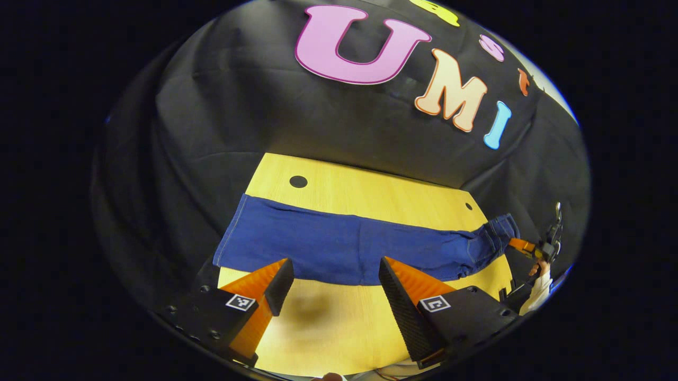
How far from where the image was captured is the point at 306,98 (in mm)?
408

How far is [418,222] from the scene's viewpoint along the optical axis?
0.551m

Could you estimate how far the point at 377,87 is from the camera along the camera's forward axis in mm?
373

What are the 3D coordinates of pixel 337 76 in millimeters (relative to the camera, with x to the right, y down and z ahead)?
(-5, -351, 345)

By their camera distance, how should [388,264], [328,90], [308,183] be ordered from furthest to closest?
1. [308,183]
2. [328,90]
3. [388,264]

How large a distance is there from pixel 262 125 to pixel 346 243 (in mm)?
487

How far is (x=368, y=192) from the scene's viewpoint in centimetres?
59.2

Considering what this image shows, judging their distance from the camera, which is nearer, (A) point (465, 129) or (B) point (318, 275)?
(B) point (318, 275)

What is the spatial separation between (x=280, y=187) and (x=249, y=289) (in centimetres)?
45.1

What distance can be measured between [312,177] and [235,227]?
31.7 centimetres

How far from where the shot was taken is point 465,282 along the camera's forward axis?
1.265ft

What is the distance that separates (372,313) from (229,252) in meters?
0.361

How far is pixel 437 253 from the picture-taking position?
45.2 centimetres

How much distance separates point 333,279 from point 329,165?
46.7 cm

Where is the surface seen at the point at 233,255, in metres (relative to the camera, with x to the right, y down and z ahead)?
(-0.239, 0.160, 0.308)

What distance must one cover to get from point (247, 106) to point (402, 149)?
1.842ft

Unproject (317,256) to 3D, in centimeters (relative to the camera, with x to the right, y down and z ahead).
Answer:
(-5.0, 16.9, 37.2)

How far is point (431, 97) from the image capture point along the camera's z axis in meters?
0.383

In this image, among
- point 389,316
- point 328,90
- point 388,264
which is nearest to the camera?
point 388,264

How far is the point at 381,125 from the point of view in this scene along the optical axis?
492mm

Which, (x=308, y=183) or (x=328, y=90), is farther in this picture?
(x=308, y=183)

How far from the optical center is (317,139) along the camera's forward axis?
0.545 meters

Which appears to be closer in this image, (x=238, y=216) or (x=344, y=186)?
(x=238, y=216)
